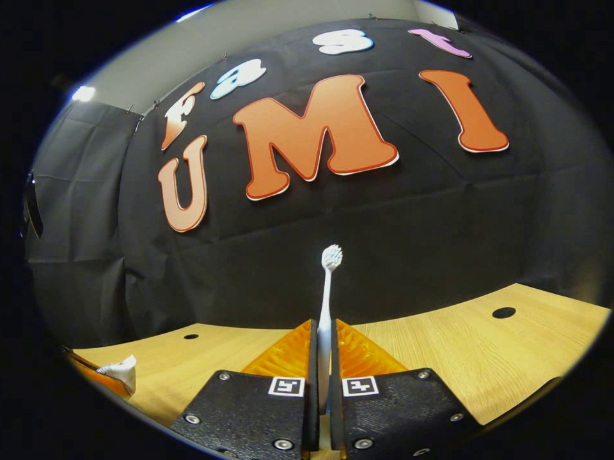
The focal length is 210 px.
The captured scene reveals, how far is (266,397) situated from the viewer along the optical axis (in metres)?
0.05

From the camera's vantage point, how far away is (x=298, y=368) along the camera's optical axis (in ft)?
0.27

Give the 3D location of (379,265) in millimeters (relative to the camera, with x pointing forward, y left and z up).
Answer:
(487, -178, -95)

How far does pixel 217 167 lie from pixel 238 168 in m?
0.09

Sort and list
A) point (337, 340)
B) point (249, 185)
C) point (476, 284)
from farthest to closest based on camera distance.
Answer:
point (249, 185) > point (476, 284) > point (337, 340)

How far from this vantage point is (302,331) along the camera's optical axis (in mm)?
131

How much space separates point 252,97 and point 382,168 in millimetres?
499

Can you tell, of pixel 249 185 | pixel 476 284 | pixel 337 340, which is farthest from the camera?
pixel 249 185

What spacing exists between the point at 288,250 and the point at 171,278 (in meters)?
0.48

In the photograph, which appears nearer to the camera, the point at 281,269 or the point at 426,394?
the point at 426,394

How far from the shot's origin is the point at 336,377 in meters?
0.07

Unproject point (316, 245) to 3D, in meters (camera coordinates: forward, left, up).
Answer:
(0.532, -0.024, -0.042)

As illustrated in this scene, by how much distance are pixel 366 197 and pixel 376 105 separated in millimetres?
292

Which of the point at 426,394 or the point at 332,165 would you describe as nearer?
the point at 426,394

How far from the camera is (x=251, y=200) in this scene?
0.58 metres

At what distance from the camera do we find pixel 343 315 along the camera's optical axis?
0.52m

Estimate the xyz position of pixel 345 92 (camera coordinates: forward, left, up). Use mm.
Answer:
(457, -99, 435)

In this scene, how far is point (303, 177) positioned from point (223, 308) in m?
0.55

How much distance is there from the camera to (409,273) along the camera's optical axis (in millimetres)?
465

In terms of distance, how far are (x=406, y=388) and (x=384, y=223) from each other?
0.46 metres

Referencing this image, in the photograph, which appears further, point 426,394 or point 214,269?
point 214,269

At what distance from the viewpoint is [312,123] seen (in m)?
0.50

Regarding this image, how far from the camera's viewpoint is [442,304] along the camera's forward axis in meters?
0.43
